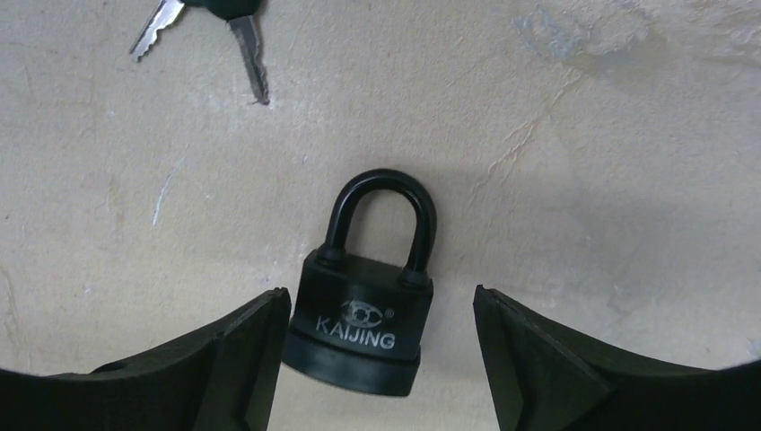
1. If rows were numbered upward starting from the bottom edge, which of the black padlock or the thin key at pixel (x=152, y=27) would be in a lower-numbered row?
the black padlock
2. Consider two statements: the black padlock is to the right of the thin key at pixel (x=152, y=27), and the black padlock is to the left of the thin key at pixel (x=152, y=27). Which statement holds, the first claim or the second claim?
the first claim
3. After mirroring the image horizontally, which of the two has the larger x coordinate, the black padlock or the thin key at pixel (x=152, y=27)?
the thin key
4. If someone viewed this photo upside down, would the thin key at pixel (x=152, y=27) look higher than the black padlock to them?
no
